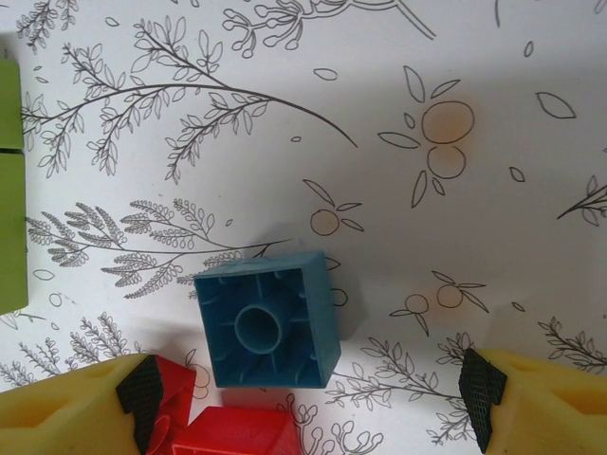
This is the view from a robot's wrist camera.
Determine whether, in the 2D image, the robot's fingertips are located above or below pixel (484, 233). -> Below.
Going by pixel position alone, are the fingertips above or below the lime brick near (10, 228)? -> Below.
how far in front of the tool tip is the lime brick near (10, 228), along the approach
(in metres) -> Around 0.060 m.
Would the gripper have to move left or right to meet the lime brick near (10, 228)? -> Left.
